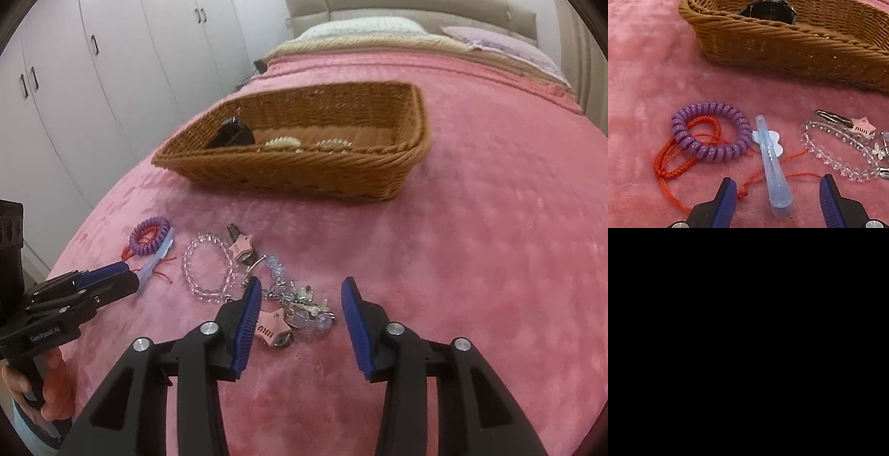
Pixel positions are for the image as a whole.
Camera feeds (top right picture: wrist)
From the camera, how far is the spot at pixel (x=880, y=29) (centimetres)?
31.6 cm
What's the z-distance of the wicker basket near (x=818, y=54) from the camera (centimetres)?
19.7 cm
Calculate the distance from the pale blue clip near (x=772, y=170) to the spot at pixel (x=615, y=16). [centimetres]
29.5 cm
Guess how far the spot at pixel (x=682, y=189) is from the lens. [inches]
5.0 in
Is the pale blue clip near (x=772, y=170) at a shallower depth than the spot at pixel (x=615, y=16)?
yes
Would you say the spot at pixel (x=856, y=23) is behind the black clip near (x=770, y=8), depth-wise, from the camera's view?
yes
